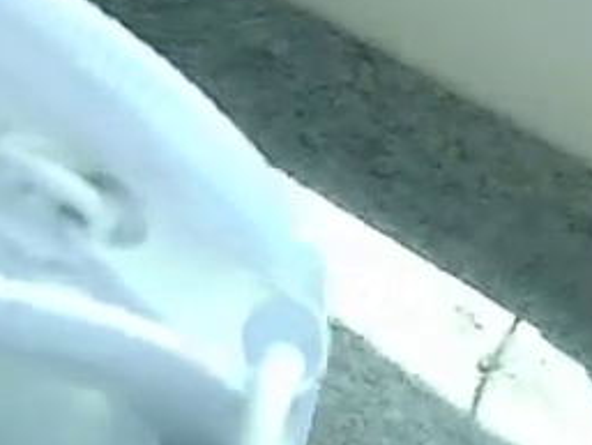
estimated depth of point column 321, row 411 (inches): 12
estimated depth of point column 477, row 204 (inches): 16
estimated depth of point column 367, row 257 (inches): 14
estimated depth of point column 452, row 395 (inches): 13
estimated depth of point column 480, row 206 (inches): 16
